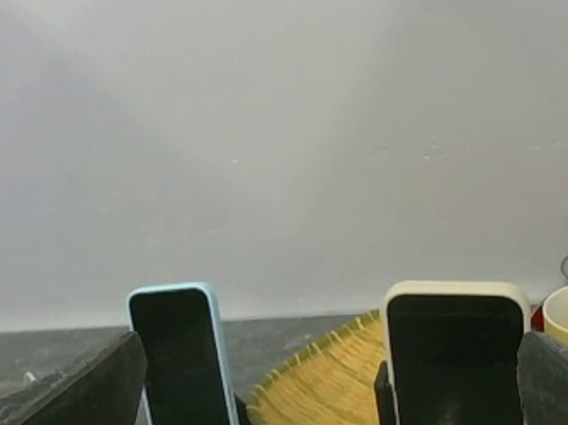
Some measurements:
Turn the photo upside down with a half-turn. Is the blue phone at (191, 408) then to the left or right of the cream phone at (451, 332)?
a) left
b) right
b)
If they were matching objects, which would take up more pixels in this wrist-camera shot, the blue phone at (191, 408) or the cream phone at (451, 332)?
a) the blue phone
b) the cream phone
b)
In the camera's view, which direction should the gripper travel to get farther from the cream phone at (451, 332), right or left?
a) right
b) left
b)
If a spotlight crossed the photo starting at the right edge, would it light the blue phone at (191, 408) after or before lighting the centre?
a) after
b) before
a)
